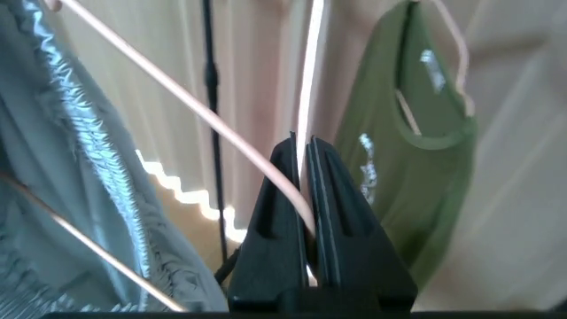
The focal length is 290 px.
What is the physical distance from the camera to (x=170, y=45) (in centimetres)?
81.2

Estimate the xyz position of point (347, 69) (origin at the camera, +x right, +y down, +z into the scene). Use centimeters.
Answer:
(14.3, -19.4, 61.3)

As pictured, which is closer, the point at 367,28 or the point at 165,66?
the point at 367,28

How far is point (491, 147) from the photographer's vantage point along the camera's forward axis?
569 millimetres

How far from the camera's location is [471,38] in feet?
1.537

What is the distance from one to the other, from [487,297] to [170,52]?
3.787 feet

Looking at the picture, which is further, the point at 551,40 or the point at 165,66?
the point at 165,66

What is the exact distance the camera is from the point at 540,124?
19.95 inches

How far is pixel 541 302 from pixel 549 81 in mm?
610

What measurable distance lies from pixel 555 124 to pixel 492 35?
201mm

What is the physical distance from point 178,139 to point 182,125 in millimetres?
83

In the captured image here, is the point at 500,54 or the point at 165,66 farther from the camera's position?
the point at 165,66

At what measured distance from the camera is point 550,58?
1.456 feet

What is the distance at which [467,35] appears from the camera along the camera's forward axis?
46.8 cm

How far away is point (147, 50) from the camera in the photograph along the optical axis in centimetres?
83.5

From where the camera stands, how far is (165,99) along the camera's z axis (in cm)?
99.2

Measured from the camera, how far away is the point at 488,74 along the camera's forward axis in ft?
1.619

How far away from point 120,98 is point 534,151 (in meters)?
1.236

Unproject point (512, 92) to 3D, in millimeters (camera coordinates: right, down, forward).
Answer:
(404, -118, 495)

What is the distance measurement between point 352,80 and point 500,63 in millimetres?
259

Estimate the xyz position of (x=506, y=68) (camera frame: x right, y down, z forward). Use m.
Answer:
(0.379, -0.154, 0.477)
